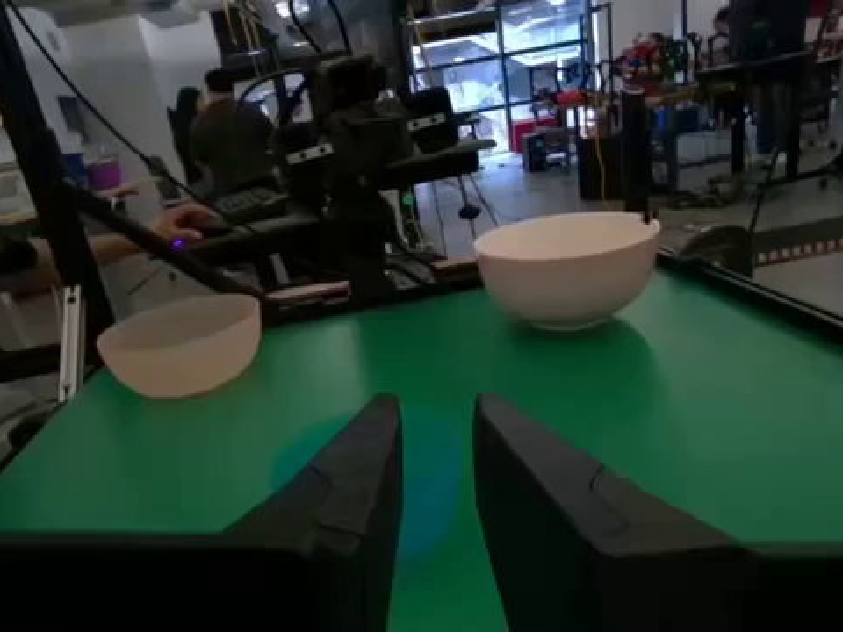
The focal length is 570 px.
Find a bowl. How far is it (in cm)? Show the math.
Location: (566, 264)
Edge pixels: (483, 280), (655, 263)
Span in pixels = sqrt((655 - 483)^2 + (280 - 263)^2) = 173 px
True span: about 15.8 cm
Distance = focal length * true span / span in pixels = 570 * 15.8 / 173 = 52.1 cm
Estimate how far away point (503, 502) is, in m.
0.088
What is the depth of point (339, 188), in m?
0.585
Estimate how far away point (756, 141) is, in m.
3.764
